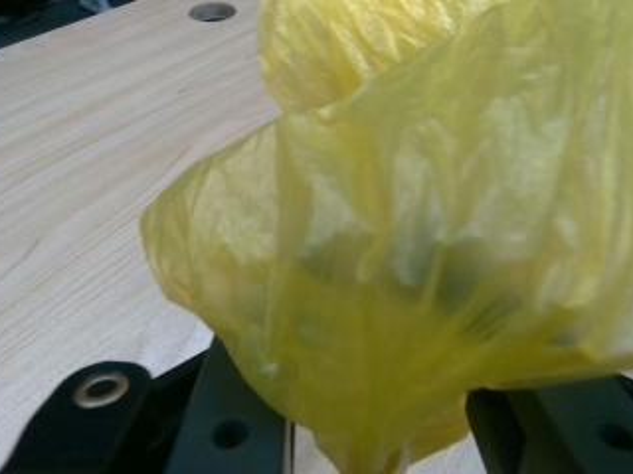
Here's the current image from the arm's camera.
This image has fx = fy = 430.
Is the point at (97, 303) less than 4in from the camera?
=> Nope
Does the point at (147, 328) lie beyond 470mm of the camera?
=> Nope
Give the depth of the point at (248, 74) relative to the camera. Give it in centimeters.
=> 37.4cm
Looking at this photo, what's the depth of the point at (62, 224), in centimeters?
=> 26.1cm
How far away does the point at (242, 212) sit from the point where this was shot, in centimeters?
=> 7.4cm
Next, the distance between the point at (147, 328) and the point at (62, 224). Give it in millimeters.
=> 97mm
